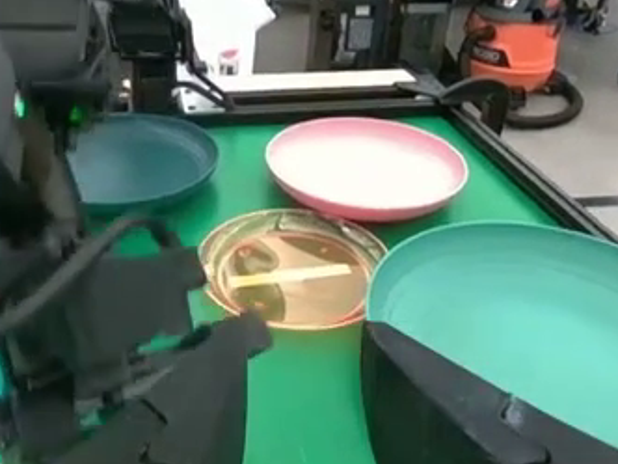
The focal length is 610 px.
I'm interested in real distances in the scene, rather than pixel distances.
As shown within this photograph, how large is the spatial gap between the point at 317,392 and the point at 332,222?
19.0cm

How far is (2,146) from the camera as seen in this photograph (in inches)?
7.56

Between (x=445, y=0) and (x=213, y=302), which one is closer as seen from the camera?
(x=213, y=302)

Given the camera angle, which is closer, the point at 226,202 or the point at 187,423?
the point at 187,423

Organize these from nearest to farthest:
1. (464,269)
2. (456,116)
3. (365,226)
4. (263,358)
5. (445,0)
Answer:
(263,358)
(464,269)
(365,226)
(456,116)
(445,0)

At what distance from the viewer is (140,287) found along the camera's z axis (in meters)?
0.22

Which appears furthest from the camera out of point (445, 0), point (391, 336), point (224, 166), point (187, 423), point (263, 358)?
point (445, 0)

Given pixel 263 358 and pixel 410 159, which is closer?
pixel 263 358

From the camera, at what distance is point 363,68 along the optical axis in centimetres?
301.1

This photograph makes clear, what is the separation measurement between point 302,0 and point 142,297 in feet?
13.18

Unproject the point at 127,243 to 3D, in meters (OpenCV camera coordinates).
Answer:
(-0.155, 0.010, 0.505)

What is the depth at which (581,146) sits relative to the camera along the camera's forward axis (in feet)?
9.22

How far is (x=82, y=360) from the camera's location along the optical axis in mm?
214

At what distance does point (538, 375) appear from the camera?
16.03 inches

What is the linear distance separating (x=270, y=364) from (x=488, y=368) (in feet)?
0.47

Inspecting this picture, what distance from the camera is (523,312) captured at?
45.9 centimetres

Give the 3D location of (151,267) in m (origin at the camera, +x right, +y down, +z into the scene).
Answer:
(-0.060, 0.013, 0.224)

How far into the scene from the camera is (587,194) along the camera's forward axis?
8.041 ft

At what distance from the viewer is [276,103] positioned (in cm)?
78.0

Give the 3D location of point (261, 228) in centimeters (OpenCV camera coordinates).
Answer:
(-4.2, -0.3, 52.7)

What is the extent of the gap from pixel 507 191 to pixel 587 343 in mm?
227

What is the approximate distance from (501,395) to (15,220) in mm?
199

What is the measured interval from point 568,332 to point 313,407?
0.19 m
